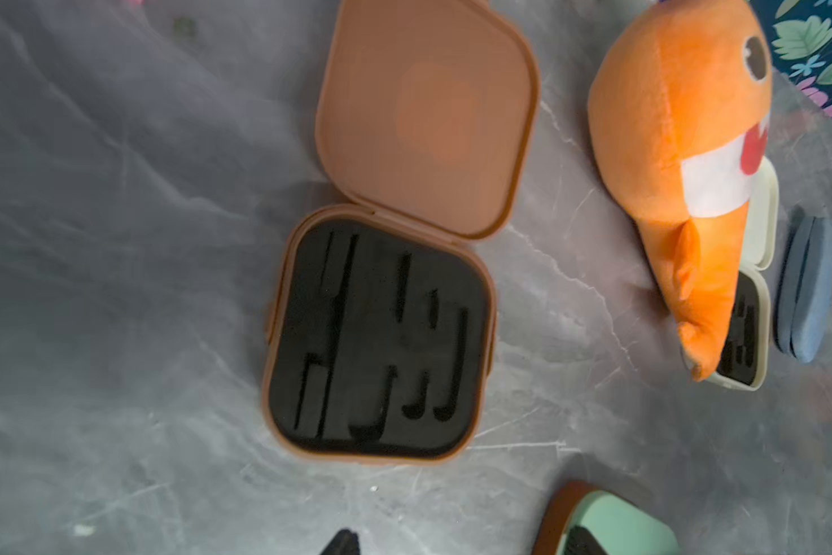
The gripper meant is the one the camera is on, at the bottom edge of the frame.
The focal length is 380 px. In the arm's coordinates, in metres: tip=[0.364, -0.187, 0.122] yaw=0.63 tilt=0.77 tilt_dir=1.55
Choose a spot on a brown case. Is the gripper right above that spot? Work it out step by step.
Brown case: at (378, 336)
Spot straight below the gripper: (359, 465)
Offset right in the image ≈ 0.003 m
Offset up in the image ≈ 0.058 m
Image right, in the arm's axes = (cos(yaw), sin(yaw)) = (cos(0.63), sin(0.63)) = (0.808, 0.589)
Image up, in the arm's axes = (-sin(yaw), cos(yaw)) = (-0.589, 0.808)
Move = offset right × image right + offset up × image up = 0.003 × (0.808, 0.589) + 0.058 × (-0.589, 0.808) = (-0.032, 0.049) m
Goal = tip + move = (0.364, -0.187) + (-0.032, 0.049) = (0.332, -0.138) m
Distance to move = √((-0.032)² + 0.049²) = 0.059 m
Lined up (within 0.02 m)? 0.059 ≥ 0.02, so no
